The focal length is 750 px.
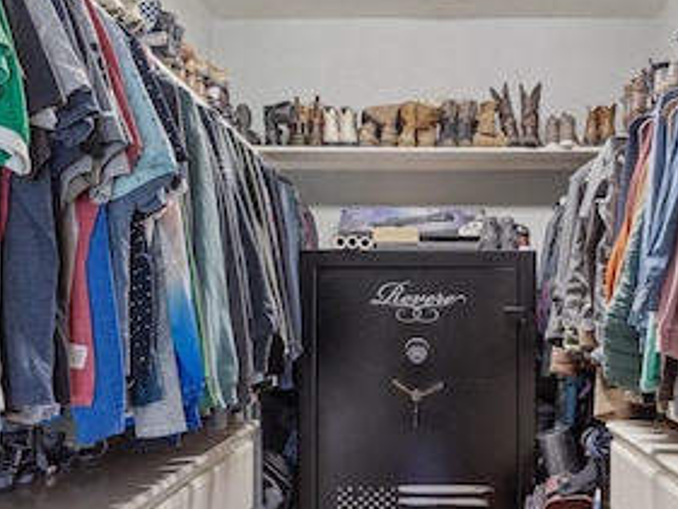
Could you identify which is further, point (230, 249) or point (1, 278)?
point (230, 249)

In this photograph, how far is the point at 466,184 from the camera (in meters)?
3.55

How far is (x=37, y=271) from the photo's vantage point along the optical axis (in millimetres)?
1068

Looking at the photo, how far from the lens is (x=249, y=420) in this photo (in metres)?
2.45

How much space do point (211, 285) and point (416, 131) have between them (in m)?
1.85

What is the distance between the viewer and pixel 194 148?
1.71 meters

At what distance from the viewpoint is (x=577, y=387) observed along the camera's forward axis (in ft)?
9.73

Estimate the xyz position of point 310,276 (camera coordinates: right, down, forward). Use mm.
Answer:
(-104, 93, 2993)

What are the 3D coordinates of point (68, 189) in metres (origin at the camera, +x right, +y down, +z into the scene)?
(-0.39, -0.09, 1.17)

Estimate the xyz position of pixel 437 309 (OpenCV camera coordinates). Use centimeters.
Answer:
(40, 23, 294)

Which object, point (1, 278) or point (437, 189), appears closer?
point (1, 278)

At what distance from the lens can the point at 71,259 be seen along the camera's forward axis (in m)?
1.18

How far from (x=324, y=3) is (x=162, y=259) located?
231 centimetres

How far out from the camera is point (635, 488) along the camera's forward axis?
6.16 ft

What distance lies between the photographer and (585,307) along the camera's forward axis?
2.31 m

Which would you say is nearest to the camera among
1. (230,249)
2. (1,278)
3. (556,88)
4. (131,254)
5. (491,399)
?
(1,278)

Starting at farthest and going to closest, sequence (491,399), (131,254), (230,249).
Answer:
1. (491,399)
2. (230,249)
3. (131,254)

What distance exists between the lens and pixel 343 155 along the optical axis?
329cm

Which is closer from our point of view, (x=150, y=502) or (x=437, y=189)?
(x=150, y=502)

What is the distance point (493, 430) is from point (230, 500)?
1.24 m

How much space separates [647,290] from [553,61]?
92.2 inches

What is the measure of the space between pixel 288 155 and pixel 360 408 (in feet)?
3.76

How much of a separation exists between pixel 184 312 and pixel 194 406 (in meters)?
0.22
